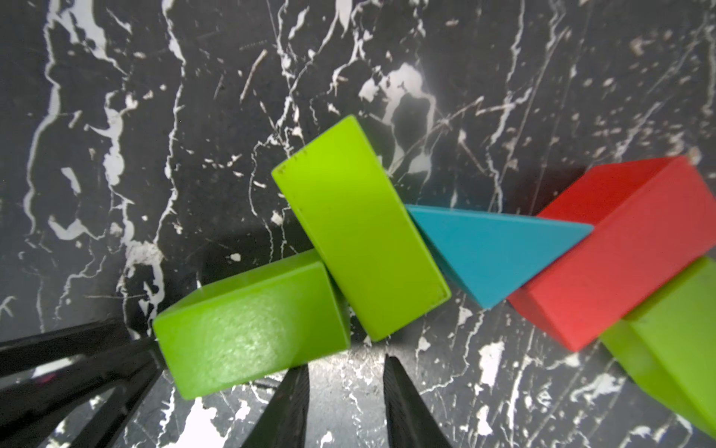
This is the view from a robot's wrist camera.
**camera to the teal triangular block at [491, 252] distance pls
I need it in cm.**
~7.8 cm

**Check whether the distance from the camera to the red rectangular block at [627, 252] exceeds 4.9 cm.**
yes

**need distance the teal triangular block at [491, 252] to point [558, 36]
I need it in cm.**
~8.9 cm

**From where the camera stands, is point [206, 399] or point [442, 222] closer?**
point [442, 222]

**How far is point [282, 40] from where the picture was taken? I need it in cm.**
~10.0 cm

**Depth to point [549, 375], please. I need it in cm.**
~11.5 cm

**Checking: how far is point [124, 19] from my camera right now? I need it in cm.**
~9.9 cm

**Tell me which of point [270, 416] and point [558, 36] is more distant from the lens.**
point [558, 36]

